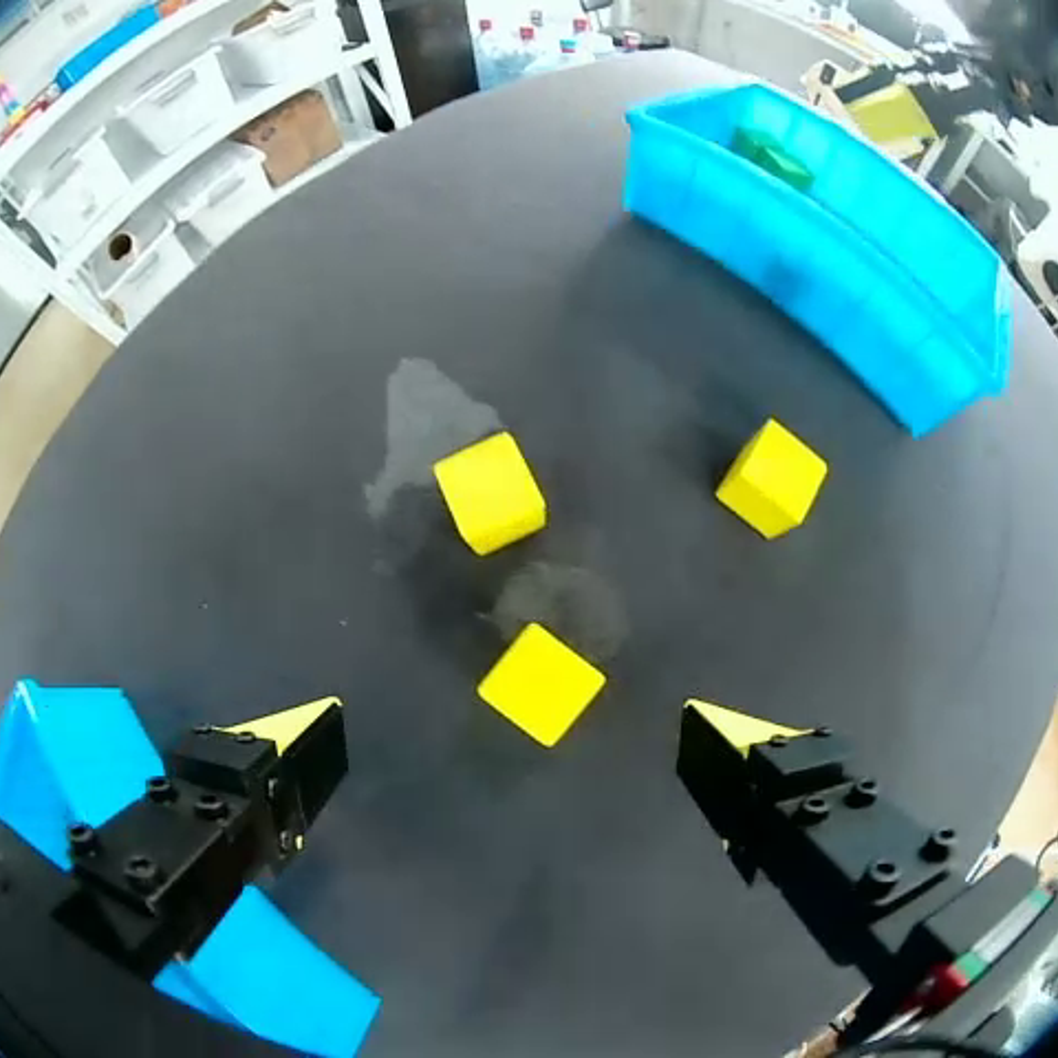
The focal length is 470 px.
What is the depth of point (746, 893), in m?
0.142
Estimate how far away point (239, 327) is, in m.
0.221
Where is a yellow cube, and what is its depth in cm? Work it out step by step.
Pixel: (541, 684)
Edges: (502, 655), (579, 714)
Size in the image = √((579 - 502)² + (714 - 655)²) = 97 px
True size ≈ 3.1 cm
Depth = focal length × true size / size in the image = 470 × 3.1 / 97 = 15.0 cm
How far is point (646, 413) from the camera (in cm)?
19.2
